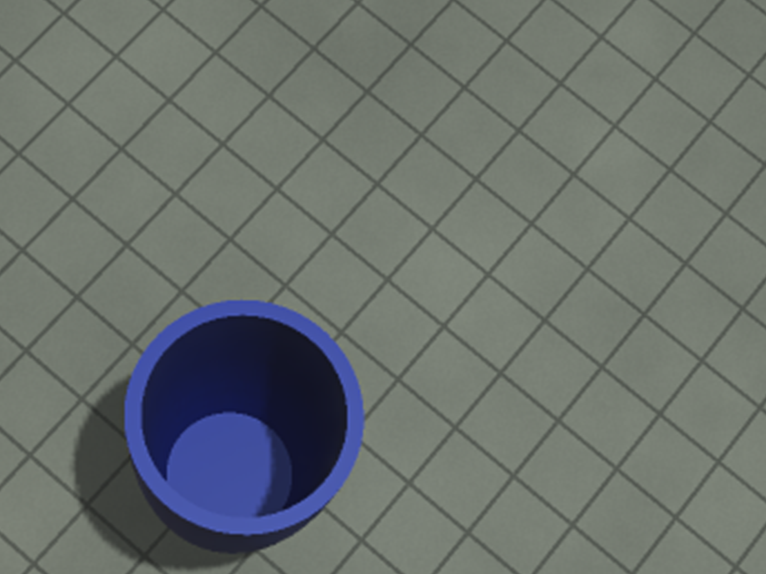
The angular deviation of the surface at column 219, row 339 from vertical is 1 degree.
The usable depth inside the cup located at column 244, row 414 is 2.6 inches.
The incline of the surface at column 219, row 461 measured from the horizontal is 0 degrees.
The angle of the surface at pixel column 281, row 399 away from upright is 6 degrees.
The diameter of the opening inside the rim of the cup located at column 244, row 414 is 1.5 inches.
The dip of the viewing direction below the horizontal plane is 71 degrees.
